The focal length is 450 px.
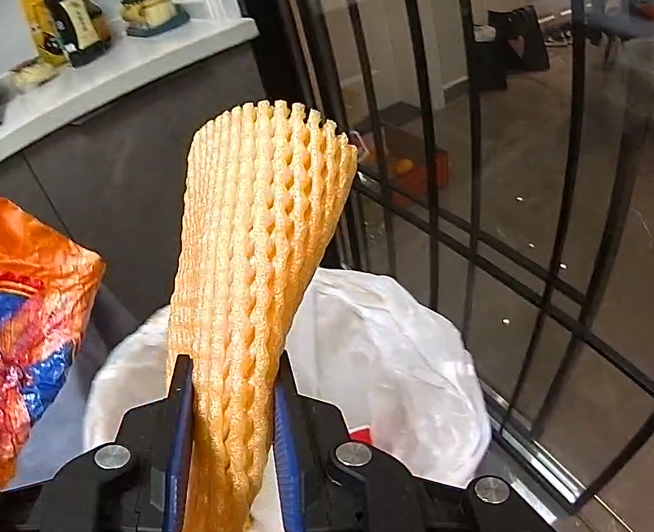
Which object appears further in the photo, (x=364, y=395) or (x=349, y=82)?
(x=349, y=82)

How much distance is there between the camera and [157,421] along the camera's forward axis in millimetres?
86

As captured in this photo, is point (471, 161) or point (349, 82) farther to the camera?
point (349, 82)

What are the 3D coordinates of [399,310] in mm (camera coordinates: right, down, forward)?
(50, 30, 306)

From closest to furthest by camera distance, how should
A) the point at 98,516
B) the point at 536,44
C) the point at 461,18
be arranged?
1. the point at 98,516
2. the point at 536,44
3. the point at 461,18

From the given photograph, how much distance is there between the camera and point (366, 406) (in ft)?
1.306

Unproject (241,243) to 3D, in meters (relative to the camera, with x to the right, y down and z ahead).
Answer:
(-0.021, -0.006, 0.109)

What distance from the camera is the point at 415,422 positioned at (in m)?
0.254

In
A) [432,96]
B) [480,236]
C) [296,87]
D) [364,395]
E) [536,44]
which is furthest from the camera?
[296,87]

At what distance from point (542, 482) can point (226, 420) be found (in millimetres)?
969

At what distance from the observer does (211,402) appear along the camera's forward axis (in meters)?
0.099

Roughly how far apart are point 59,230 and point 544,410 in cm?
101.0

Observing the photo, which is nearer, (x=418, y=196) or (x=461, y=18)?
(x=461, y=18)

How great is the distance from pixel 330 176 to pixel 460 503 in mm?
85

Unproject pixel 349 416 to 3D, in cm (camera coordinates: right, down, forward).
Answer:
(2.5, 14.1, 41.6)

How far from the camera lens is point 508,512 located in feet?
0.214

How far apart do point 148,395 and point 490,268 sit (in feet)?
1.929

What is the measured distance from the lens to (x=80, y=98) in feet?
2.266

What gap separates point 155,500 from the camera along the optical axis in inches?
2.60

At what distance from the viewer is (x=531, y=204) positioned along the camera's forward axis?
58.2cm

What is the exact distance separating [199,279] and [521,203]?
0.582 m

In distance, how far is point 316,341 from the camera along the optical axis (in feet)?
1.267

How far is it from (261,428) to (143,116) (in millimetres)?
833
